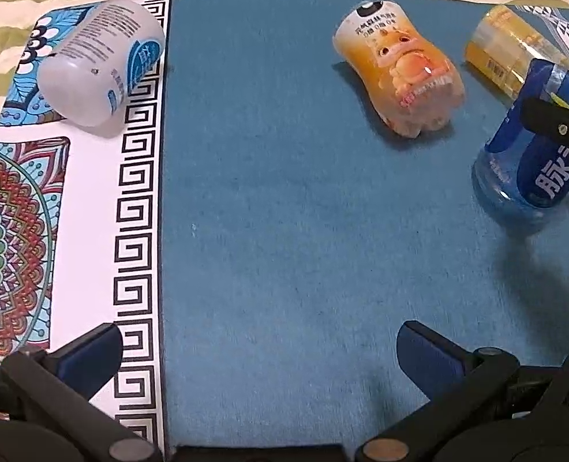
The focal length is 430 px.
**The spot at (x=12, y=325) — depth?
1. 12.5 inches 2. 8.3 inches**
2

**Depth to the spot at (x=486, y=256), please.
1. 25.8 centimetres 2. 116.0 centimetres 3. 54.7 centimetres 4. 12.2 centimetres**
1

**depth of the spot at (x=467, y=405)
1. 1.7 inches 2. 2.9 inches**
2

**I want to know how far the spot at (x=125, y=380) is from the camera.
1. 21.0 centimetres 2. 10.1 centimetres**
1

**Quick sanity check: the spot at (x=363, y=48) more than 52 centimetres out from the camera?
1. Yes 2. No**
2

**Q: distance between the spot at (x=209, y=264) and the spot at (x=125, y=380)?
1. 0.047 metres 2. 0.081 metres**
2

